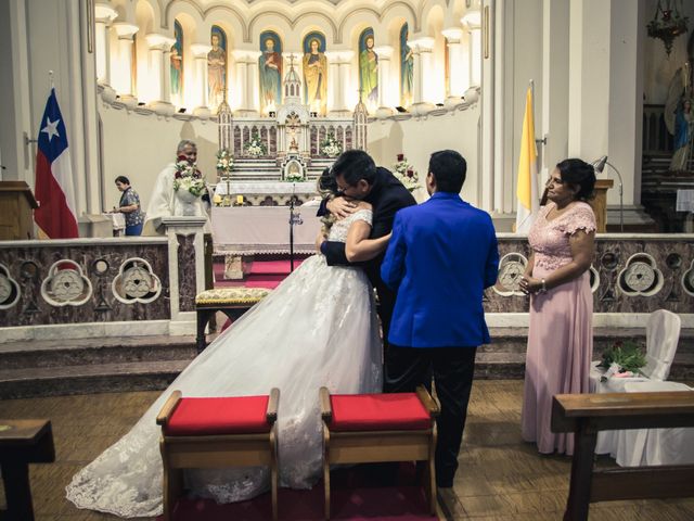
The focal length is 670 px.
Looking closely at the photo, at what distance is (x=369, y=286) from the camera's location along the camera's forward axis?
3201 millimetres

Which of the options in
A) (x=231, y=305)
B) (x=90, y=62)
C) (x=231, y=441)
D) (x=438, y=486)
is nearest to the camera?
(x=231, y=441)

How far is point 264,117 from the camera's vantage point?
14.0 metres

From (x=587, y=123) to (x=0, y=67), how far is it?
263 inches

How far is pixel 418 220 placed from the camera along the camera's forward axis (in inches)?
112

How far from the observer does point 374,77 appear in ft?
50.2

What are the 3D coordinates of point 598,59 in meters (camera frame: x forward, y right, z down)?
(7.23, 2.72, -2.18)

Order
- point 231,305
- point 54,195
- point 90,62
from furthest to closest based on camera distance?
point 90,62 → point 54,195 → point 231,305

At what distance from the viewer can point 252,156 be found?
1352 centimetres

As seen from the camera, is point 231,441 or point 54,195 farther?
point 54,195

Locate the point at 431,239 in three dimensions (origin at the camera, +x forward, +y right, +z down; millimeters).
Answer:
(2842, 358, -90)

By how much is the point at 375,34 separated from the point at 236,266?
8.65 meters

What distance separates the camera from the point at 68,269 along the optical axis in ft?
17.0

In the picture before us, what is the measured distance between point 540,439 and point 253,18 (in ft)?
45.6

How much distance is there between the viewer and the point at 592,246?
3.41m

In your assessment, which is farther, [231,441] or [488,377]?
[488,377]

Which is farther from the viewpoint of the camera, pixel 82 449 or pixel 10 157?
pixel 10 157

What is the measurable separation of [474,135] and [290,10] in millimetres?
5944

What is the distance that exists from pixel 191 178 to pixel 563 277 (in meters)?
3.95

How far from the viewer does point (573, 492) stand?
2410mm

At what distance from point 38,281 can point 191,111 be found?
32.8ft

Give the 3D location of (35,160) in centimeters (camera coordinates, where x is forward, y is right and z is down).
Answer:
(810, -379, -122)

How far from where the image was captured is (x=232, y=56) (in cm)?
1524
